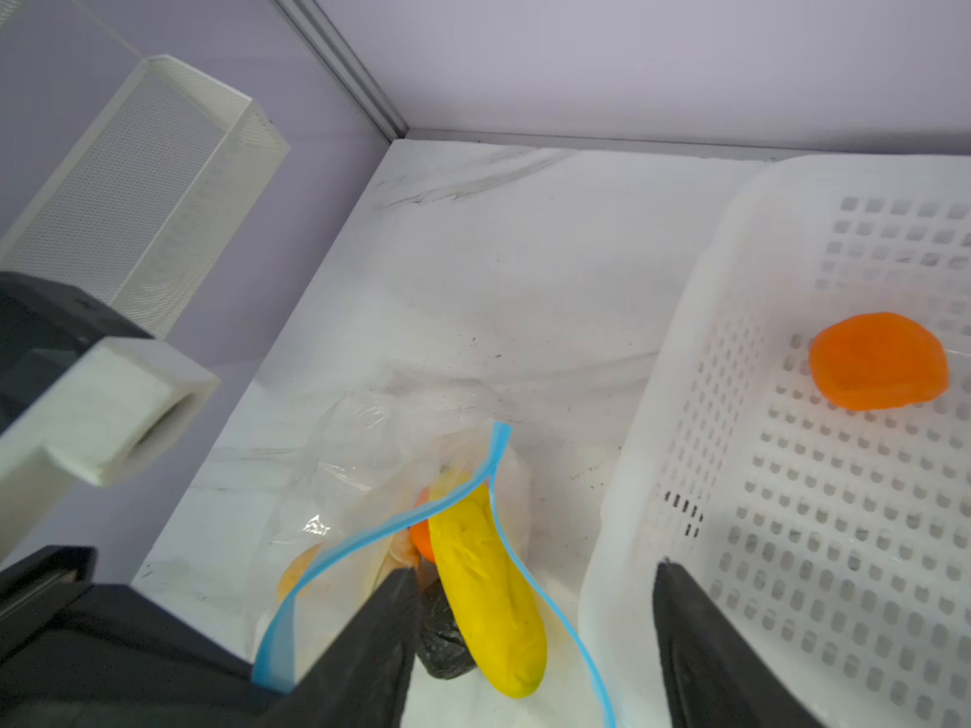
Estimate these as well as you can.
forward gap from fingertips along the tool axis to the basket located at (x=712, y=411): 5.2 inches.
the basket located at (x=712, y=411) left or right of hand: Right.
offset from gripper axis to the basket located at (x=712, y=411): Right by 4.2 inches, then down by 1.8 inches.
